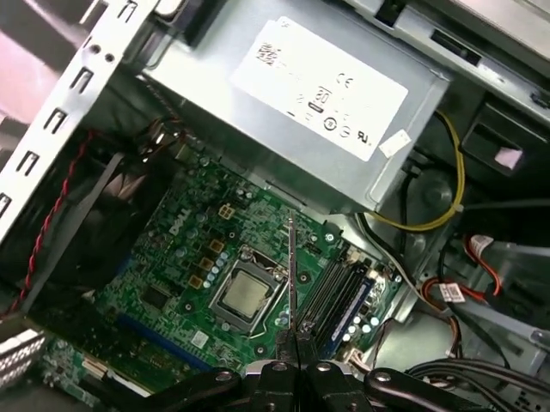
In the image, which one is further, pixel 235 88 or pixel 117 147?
pixel 117 147

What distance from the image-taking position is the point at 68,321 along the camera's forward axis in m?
0.249

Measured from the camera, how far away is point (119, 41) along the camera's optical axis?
153 mm

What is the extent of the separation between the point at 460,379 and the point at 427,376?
0.87 inches

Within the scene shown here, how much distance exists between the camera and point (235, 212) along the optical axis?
308mm

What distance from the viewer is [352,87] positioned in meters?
0.169

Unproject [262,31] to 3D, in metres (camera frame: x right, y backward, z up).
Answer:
(-0.006, -0.169, 0.089)

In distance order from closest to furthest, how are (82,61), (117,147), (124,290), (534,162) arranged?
1. (82,61)
2. (117,147)
3. (534,162)
4. (124,290)

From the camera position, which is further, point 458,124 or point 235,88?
point 458,124

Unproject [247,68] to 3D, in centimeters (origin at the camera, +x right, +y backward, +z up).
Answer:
(-1.3, -16.8, 7.1)

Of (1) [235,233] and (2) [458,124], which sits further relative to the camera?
(1) [235,233]

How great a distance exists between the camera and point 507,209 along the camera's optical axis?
0.854 feet

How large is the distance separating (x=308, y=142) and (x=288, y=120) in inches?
0.58

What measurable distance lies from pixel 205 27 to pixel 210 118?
44 mm

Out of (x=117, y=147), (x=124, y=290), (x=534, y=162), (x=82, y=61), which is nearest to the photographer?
(x=82, y=61)

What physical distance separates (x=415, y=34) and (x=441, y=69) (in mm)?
23

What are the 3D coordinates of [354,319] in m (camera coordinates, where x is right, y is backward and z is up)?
(0.070, -0.296, -0.095)

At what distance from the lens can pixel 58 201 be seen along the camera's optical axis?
15.6 centimetres

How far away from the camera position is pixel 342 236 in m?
0.318

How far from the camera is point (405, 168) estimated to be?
0.322 metres

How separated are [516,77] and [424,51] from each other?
4.5 cm

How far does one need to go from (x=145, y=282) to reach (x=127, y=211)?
111 millimetres

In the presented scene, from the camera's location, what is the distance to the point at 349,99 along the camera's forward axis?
6.63 inches
